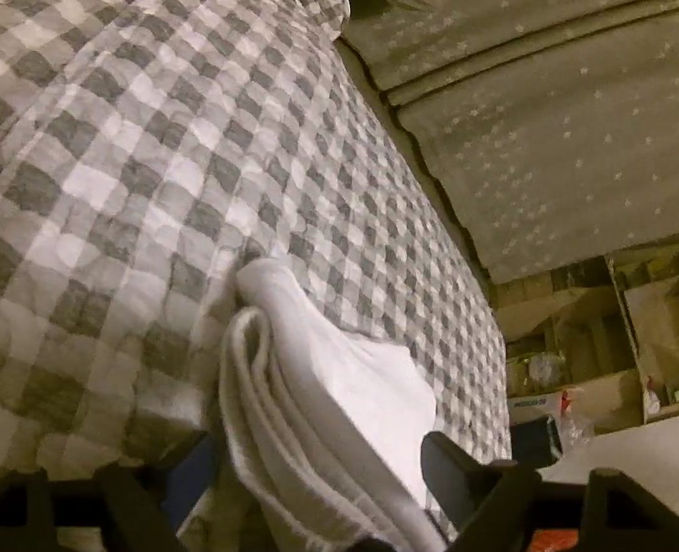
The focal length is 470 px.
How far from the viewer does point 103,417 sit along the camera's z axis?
0.128 metres

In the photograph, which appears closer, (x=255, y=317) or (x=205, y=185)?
(x=255, y=317)

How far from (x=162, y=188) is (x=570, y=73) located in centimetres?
195.7

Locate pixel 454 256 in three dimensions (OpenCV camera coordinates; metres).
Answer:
(0.135, -0.024, 0.547)

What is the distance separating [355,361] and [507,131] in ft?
6.253

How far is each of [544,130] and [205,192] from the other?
6.495ft

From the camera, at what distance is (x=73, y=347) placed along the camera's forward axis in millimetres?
128

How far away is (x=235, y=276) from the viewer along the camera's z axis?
199 mm

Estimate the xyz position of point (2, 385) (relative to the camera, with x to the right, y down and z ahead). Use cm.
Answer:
(-9.4, 2.8, 10.5)

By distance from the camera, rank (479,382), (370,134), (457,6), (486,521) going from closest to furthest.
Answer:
(486,521), (370,134), (479,382), (457,6)

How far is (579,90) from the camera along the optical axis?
1685mm

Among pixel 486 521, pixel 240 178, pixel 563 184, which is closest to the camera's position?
pixel 486 521

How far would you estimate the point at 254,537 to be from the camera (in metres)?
0.162

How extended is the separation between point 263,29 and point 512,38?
1706mm

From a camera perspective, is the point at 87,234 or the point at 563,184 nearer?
the point at 87,234

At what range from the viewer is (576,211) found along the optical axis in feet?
6.803

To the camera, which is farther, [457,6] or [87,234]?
[457,6]

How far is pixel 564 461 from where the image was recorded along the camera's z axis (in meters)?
1.882

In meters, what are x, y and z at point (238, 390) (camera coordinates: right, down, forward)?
(-0.035, 0.040, 0.159)

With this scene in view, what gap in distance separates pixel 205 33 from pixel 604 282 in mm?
2513

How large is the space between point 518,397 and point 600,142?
1191 mm

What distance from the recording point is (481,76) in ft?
5.698

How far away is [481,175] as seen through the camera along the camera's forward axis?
2.039 m
